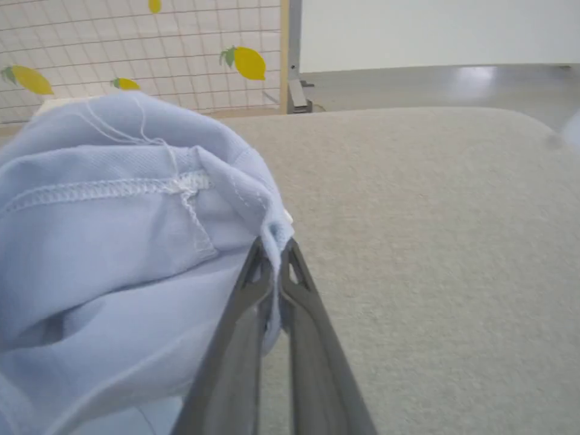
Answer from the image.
<question>Checking: how far is the spot at (213, 88) from my camera right now? Roughly is fine.</question>
<answer>83 cm</answer>
<question>Camera distance of the spot at (400, 305)? Roughly is fine.</question>
<answer>22 cm</answer>
<question>Give the depth of the spot at (403, 246) relative to the camera. Roughly is fine.</question>
<answer>25 cm</answer>
<question>what is distance of the spot at (342, 71) to the camera
Roughly is fine.</question>
<answer>103 cm</answer>
<question>the spot at (400, 232) further from lens than the spot at (528, 104)</question>
<answer>no</answer>
<question>Has the spot at (410, 402) got more than 40 cm of space between it and the camera?</question>
<answer>no</answer>
<question>How long would a straight line from the spot at (213, 88) to the spot at (342, 71) be? Roughly is fine.</question>
<answer>46 cm</answer>
